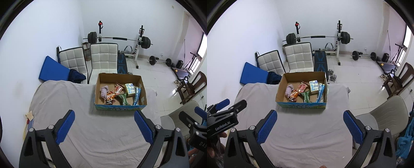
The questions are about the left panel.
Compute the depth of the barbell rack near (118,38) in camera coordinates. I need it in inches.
about 58.4 in

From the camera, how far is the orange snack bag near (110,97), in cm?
about 52.0 cm

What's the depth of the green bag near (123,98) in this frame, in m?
about 0.503 m

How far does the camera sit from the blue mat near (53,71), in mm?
about 760 mm

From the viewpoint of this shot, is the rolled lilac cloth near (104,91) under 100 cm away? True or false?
true

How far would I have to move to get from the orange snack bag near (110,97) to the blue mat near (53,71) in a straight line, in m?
about 0.722 m

